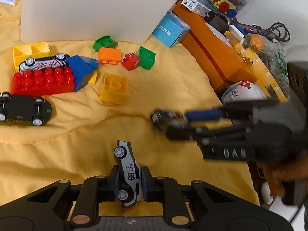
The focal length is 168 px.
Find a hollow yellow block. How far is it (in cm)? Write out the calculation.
Pixel: (115, 87)
Opposite edges: (103, 88), (128, 94)
Size in the image = √((128 − 103)² + (94 − 88)²) = 26 px
Real size ≈ 3.1 cm
Depth = focal length × real size / size in the image = 168 × 3.1 / 26 = 20.0 cm
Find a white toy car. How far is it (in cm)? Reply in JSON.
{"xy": [128, 170], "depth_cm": 14.3}
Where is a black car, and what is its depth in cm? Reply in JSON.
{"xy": [20, 110], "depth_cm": 13.7}
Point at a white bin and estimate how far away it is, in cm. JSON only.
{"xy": [90, 6], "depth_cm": 18.2}
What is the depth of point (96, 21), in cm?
21.5
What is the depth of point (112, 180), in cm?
10.5
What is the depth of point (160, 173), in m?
0.187
